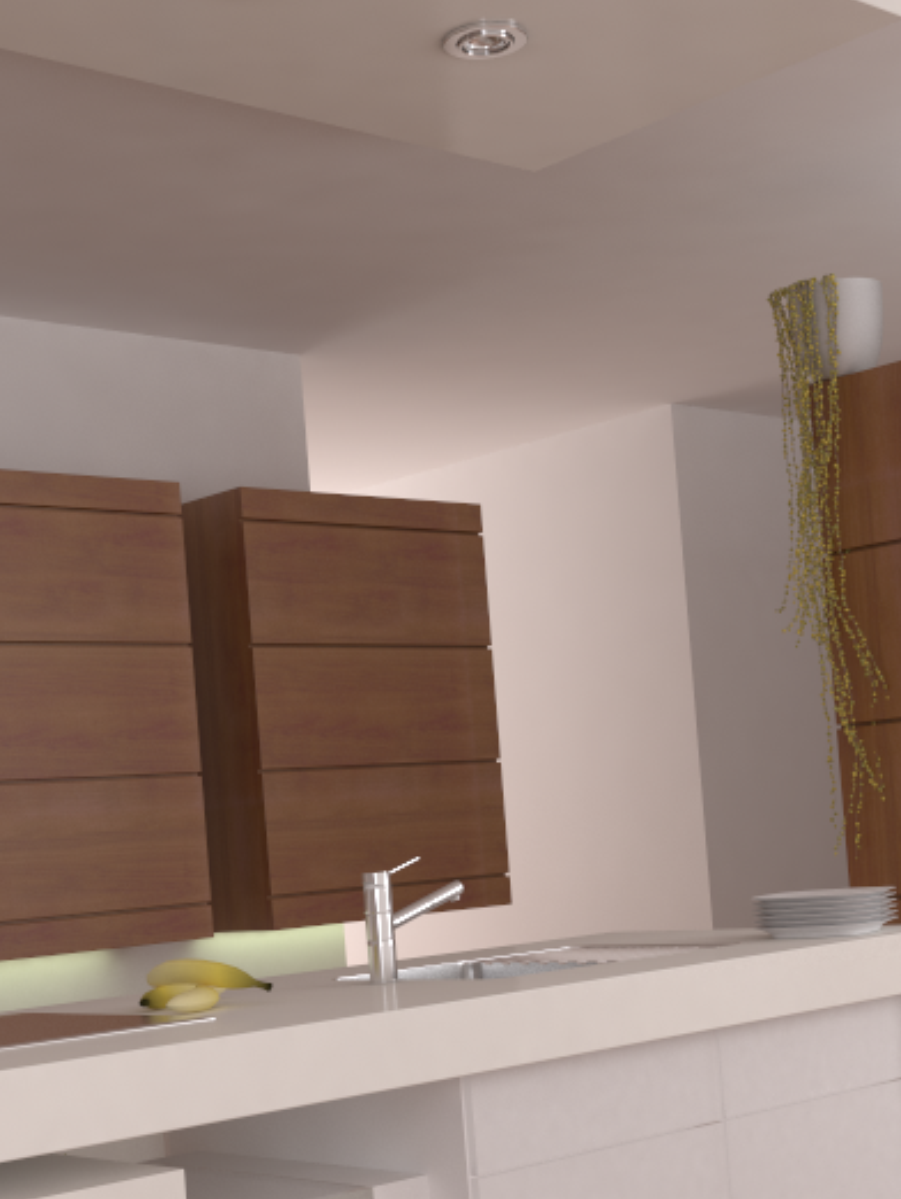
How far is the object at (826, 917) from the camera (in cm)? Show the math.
Edges: (757, 922), (895, 912)
Real span ~ 23.8 cm
Apparent span = sqrt((895 - 757)**2 + (922 - 912)**2) = 138 px
Focal length ~ 2040 px
Depth = focal length * real span / apparent span = 2040 * 23.8 / 138 = 351.8 cm
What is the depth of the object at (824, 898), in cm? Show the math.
Edges: (752, 901), (895, 897)
Real span ~ 24.5 cm
Apparent span = sqrt((895 - 752)**2 + (901 - 897)**2) = 143 px
Depth = focal length * real span / apparent span = 2040 * 24.5 / 143 = 349.5 cm
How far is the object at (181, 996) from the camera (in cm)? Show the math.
Edges: (140, 998), (220, 998)
Real span ~ 11.7 cm
Apparent span = 220 - 140 = 80 px
Depth = focal length * real span / apparent span = 2040 * 11.7 / 80 = 298.4 cm
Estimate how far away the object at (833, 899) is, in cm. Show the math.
Edges: (754, 904), (896, 899)
Real span ~ 24.4 cm
Apparent span = sqrt((896 - 754)**2 + (904 - 899)**2) = 142 px
Depth = focal length * real span / apparent span = 2040 * 24.4 / 142 = 350.5 cm
